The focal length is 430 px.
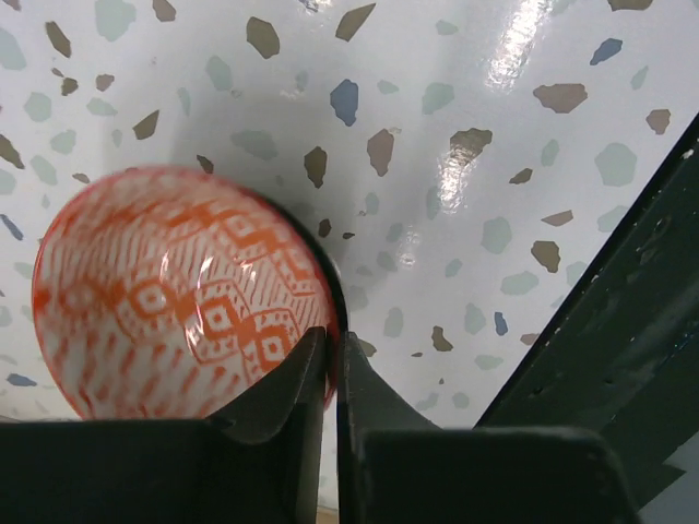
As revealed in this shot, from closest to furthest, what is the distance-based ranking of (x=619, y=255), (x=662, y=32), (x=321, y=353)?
(x=321, y=353), (x=662, y=32), (x=619, y=255)

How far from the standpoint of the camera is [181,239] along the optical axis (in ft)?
0.54

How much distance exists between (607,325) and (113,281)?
0.23 metres

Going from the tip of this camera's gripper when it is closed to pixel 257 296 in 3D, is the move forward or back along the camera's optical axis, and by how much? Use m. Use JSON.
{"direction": "forward", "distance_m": 0.021}

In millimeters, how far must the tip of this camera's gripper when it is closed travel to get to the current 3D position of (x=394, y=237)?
80

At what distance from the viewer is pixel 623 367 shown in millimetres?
232

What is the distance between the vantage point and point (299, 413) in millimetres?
78

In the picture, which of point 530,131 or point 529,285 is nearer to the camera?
point 530,131

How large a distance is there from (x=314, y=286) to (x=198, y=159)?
0.09m

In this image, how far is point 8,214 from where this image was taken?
0.751ft

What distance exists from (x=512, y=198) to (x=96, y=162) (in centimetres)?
20.2

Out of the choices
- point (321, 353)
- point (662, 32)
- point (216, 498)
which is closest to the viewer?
point (216, 498)

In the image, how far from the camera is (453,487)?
0.101 ft

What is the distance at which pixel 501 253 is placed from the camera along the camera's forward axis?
0.21 m

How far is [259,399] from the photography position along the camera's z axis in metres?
0.08

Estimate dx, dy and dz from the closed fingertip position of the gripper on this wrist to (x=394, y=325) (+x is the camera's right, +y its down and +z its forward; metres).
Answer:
(0.030, 0.009, 0.091)

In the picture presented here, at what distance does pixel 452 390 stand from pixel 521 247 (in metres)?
0.10

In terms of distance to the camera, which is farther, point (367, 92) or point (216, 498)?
point (367, 92)

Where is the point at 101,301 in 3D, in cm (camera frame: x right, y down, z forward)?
(-9.9, 1.4, 16.3)

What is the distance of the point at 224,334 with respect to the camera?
0.566ft

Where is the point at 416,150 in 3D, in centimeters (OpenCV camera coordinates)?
(2.7, -5.1, 19.0)

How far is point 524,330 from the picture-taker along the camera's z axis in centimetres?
23.2

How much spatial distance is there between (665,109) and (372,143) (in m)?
0.12

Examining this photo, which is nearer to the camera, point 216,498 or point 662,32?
point 216,498

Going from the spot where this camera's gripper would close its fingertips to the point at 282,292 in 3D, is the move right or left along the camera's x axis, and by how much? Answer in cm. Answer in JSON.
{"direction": "left", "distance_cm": 2.1}

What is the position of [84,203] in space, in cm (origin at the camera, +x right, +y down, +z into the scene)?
(-9.2, -2.1, 14.3)

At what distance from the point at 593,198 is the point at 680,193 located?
0.115 feet
